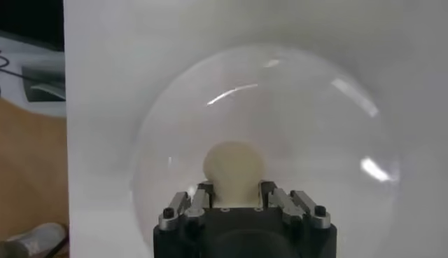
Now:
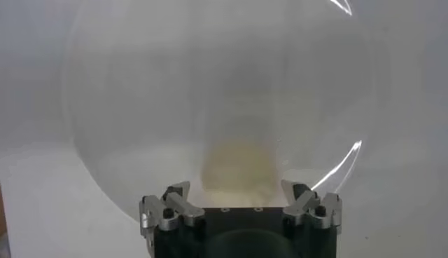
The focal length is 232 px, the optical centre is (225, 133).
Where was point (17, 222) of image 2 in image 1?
out of view
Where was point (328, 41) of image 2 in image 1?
[363, 142]
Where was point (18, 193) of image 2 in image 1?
[83, 243]
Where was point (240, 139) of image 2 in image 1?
hidden
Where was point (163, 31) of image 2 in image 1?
[217, 123]
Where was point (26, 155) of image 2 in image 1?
[93, 212]
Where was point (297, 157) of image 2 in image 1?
hidden
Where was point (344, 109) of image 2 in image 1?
[372, 203]
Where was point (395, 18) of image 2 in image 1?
[429, 124]
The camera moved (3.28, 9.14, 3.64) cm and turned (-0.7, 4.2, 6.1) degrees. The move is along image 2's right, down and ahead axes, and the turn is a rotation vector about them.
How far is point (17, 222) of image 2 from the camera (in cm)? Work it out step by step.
Match in image 1: out of view, so can't triangulate
Depth by eye ≈ 24.2 cm
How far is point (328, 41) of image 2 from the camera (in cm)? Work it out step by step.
Match in image 1: (363, 142)
Lens distortion: small
With the camera's turn undone = (363, 142) rotated by (0.7, -4.2, -6.1) degrees = (341, 126)
Disparity in y = 126 - 41 = 85 px
Pixels from centre = 126 - 133 = -7 px
Depth = (focal length · move down - pixels from centre · move ahead) / disparity = (232 · 9.14 - (-7) · 3.64) / 85 = (2120.48 - (-25.48)) / 85 = 2145.96 / 85 = 25.2 cm
